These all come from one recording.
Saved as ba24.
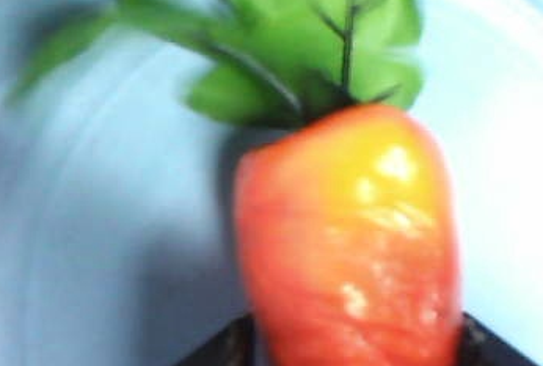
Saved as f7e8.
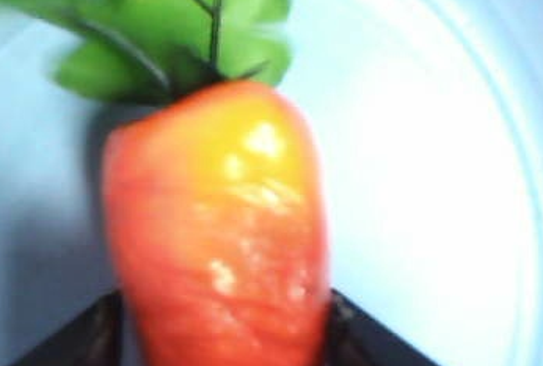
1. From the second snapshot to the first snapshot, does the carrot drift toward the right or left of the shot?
right
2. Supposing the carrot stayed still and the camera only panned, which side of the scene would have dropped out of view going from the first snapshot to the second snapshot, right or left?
left
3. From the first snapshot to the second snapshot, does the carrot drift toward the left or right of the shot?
left
